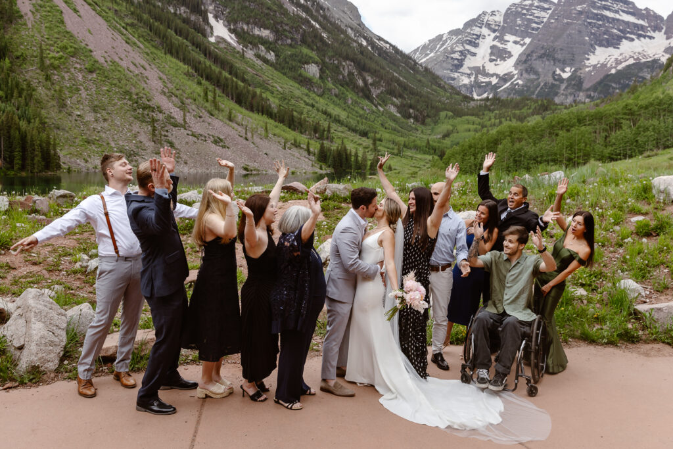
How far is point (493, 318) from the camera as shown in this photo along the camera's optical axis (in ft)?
17.2

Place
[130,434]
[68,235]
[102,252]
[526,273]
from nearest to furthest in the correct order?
[130,434] < [102,252] < [526,273] < [68,235]

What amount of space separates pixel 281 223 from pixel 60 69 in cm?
9167

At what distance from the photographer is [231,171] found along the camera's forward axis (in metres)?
5.18

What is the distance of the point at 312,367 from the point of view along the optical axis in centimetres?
564

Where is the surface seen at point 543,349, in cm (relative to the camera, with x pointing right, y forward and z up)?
(269, 534, -162)

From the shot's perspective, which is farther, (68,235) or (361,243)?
(68,235)

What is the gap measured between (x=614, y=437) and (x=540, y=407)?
2.45ft

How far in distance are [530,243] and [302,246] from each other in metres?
7.48

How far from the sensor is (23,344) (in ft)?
16.4

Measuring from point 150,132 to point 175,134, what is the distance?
4.43 meters

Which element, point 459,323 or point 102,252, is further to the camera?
point 459,323

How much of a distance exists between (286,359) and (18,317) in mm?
3604

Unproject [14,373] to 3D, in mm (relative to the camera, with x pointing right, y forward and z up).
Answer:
(-3695, 4727, -1710)

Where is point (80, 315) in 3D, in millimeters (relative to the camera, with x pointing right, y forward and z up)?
(-3501, 5641, -1241)

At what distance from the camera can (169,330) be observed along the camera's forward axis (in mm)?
4199

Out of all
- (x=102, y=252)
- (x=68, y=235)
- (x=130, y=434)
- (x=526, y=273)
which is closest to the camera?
(x=130, y=434)

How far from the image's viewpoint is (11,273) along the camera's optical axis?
26.9 ft

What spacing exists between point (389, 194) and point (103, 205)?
3452 mm

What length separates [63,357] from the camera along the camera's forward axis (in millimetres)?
5191

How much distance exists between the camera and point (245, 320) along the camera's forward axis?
4.43m

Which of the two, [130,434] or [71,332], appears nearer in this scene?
[130,434]

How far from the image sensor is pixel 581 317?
708cm
